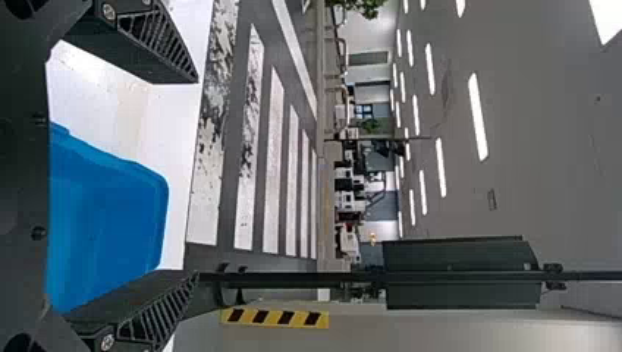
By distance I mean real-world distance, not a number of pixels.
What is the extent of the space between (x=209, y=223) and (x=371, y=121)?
21.658 ft

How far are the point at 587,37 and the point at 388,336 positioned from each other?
8.459 ft

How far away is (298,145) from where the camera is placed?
210.94 inches

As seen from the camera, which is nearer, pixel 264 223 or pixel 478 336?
pixel 478 336

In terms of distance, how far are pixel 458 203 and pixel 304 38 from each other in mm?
4238

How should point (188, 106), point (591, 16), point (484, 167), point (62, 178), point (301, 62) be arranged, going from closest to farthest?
point (62, 178)
point (188, 106)
point (591, 16)
point (484, 167)
point (301, 62)

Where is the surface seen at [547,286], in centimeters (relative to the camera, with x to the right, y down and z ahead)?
(106.7, 51.5, 144.7)

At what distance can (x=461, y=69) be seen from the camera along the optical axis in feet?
16.71

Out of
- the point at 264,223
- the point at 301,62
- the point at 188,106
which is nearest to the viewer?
the point at 188,106

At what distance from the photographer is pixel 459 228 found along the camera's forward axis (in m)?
5.14

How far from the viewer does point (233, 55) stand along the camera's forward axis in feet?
9.16

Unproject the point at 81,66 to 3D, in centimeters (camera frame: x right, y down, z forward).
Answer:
(-29.8, -13.8, 40.1)

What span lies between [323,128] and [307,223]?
2.65 metres

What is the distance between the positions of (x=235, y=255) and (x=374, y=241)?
6.02 metres

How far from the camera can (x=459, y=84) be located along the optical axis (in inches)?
203.78

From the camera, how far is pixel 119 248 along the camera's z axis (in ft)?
1.33

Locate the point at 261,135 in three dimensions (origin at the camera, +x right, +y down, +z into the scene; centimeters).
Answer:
(-58.0, -42.5, 346.1)

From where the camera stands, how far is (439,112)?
6.30 meters

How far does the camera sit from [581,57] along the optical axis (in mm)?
2366

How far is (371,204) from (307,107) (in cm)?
336.9

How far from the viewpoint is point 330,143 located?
7.94m

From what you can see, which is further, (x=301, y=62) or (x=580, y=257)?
(x=301, y=62)

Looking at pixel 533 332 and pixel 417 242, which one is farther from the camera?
pixel 533 332
